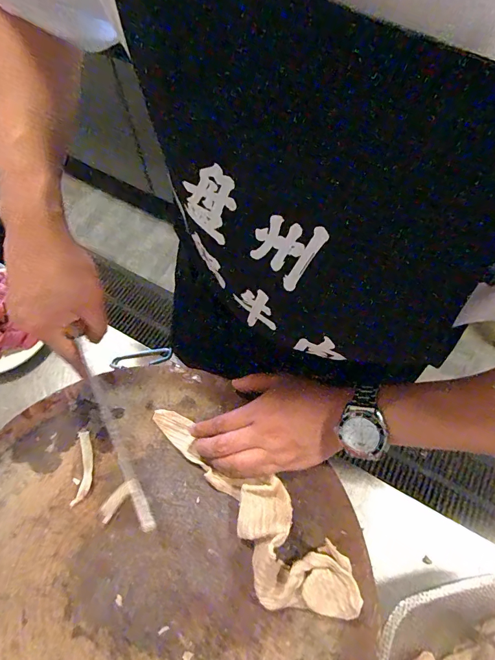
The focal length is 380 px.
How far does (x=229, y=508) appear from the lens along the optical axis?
1.196 feet

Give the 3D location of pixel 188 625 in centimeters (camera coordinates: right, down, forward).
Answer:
(-4.9, 24.9, 32.0)

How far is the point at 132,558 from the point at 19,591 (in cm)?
10.1

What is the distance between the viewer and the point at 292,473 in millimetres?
373

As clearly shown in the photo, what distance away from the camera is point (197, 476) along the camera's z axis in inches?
15.03

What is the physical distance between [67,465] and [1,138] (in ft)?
0.987

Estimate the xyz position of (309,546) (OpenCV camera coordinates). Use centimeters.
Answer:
(5.6, 19.5, 34.2)

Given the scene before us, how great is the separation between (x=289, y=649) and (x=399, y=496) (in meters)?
0.315

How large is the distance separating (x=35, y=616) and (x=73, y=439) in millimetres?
150

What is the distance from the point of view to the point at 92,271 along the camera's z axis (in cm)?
32.6

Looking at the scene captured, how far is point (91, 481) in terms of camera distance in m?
0.376

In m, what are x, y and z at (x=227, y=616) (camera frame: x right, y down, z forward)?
(-0.017, 0.243, 0.323)

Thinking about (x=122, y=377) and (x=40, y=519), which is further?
(x=122, y=377)

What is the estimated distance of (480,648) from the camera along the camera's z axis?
323 millimetres

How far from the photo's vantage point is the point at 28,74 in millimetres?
295

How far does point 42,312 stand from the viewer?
0.302 metres

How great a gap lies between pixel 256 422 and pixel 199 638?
0.181 metres

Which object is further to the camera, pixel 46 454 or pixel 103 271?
pixel 46 454

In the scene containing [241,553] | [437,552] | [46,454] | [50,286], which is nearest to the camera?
[50,286]

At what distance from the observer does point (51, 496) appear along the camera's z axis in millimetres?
371

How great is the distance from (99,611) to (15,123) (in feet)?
1.340

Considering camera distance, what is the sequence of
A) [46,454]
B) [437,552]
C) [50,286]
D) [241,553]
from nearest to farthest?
[50,286]
[241,553]
[46,454]
[437,552]

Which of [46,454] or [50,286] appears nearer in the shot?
[50,286]
